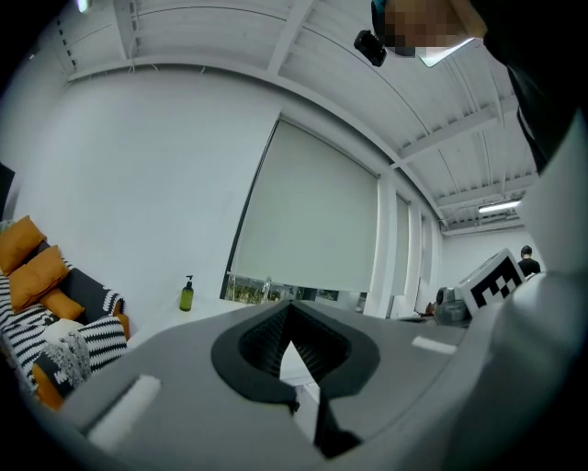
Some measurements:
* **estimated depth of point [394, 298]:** 1.9 m.
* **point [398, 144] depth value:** 1.5 m.
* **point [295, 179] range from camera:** 1.2 m.
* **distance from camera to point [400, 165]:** 1.6 m.
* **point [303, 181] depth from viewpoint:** 1.2 m.
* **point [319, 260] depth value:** 1.2 m.
